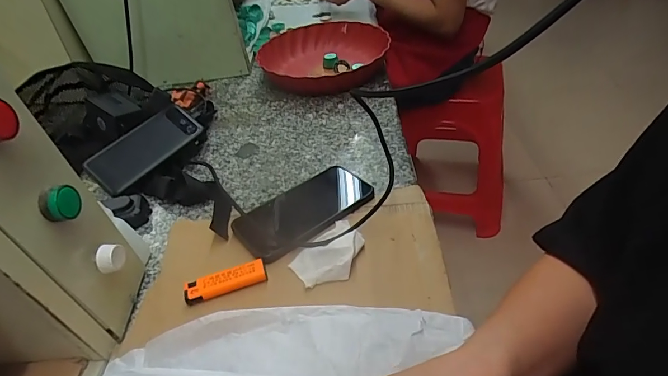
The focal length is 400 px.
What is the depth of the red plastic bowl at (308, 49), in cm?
75.9
